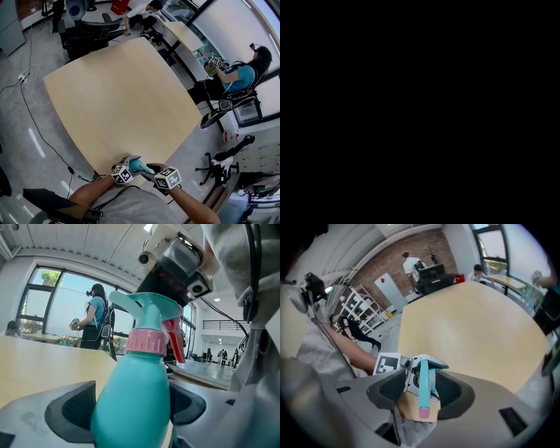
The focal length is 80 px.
Query: From the camera's point of view, is pixel 200,332 or pixel 66,313 farther away?
Result: Pixel 200,332 is the farther one.
Query: Report the point-to-point distance between pixel 64,337 and pixel 66,313.
Result: Best guess: 65 centimeters.
Query: Estimate the camera's range to pixel 62,308.
Result: I'd say 156 centimeters.
Query: 60 centimeters — is pixel 54,302 closer than that to the camera? Write 1 for yes and 0 for no.
Result: 0
Query: what depth is pixel 196,315 at
Result: Roughly 631 centimeters.
Query: Please estimate how far pixel 108,287 lies from pixel 196,315.
Result: Close to 694 centimeters.
Query: Which one is deeper in the image, pixel 108,287 or pixel 64,337?
Result: Farther: pixel 108,287
